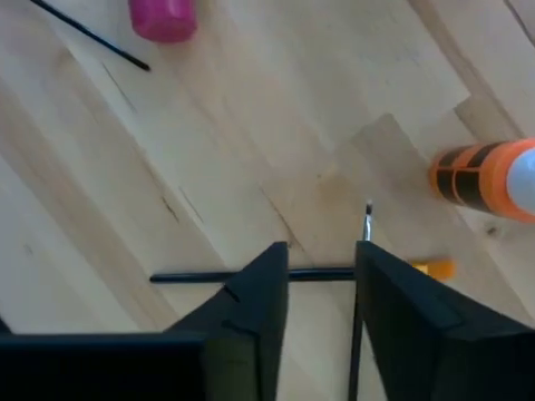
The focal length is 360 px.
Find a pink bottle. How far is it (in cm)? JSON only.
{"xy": [163, 17], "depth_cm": 18.5}
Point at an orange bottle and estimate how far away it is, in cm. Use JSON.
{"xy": [497, 183], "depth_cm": 14.1}
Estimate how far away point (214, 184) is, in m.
0.22
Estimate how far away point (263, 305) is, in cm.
6.7
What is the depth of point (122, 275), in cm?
22.8
